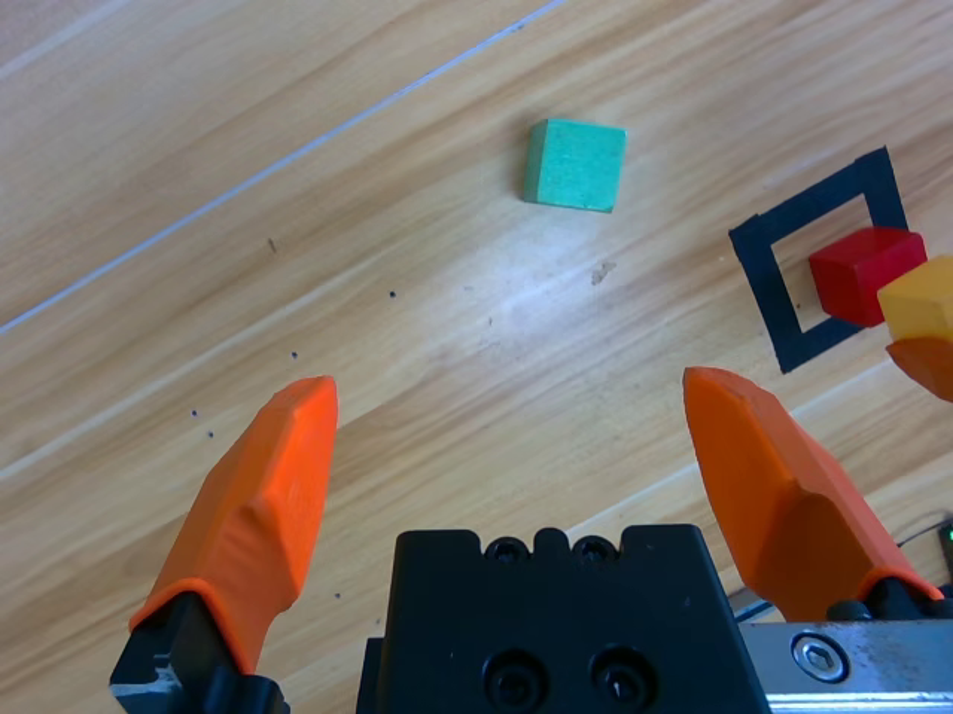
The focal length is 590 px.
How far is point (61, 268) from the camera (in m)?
0.313
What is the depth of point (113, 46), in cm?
28.5
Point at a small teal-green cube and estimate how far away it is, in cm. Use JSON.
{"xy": [574, 165], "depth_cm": 28.4}
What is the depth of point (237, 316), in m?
0.329
